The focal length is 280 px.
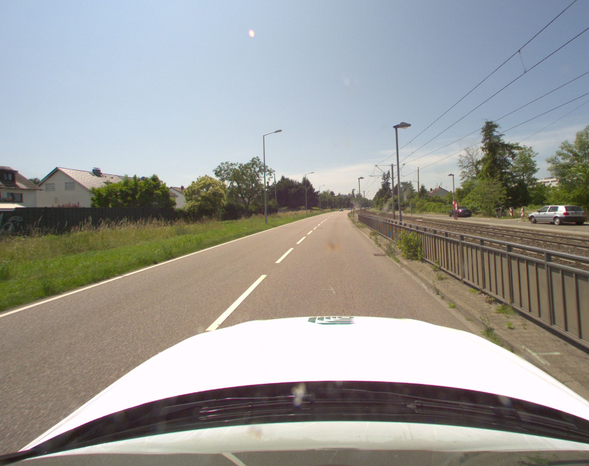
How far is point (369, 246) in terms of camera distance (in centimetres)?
1093

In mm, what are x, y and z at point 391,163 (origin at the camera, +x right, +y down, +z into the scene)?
(13143, -9280, 36199)

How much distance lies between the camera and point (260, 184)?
45.9 meters

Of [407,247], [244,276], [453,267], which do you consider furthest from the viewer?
[407,247]

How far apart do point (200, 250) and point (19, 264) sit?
4773mm

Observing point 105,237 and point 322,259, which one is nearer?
point 322,259

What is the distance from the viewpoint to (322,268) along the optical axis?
7163 mm

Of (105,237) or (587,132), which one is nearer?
(105,237)

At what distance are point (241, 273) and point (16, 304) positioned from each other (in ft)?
12.3

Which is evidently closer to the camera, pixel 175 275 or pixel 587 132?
pixel 175 275

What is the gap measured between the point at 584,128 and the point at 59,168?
75132 mm

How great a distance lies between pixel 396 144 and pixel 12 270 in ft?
37.5

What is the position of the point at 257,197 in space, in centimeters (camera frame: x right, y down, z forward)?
(-613, -615, 4917)

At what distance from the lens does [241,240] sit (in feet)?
47.7

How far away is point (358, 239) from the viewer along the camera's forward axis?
13318 millimetres

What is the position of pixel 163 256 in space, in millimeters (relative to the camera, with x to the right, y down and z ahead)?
(-4134, 694, 9741)

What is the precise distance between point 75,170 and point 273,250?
64.9 meters

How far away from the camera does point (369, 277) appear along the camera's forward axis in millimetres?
6091

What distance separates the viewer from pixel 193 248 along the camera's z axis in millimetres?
11659

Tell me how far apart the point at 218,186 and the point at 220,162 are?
16.0 m

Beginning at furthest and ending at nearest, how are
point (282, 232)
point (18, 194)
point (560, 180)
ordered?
point (18, 194)
point (560, 180)
point (282, 232)

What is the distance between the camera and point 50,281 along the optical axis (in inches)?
252

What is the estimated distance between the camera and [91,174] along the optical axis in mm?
61778
